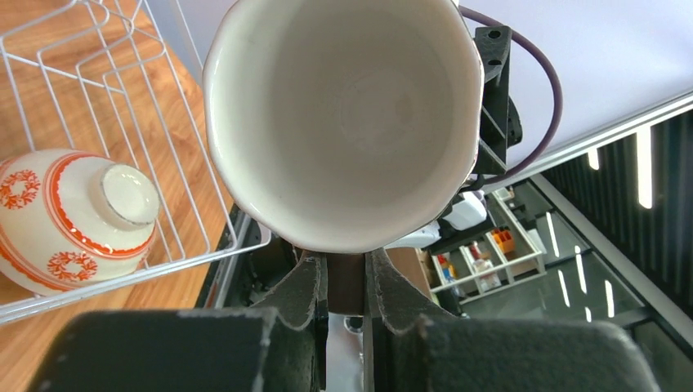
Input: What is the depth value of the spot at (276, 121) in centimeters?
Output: 12.3 cm.
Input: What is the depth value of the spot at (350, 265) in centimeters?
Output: 12.1 cm.
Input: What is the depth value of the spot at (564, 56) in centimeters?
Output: 68.6 cm.
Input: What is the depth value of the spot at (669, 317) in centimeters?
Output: 351.1 cm.
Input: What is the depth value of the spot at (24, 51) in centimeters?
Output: 31.5 cm.
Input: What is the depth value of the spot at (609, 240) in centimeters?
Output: 411.3 cm.
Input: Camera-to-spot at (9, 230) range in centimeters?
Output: 20.6 cm.
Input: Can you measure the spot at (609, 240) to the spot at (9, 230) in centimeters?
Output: 508.9 cm.
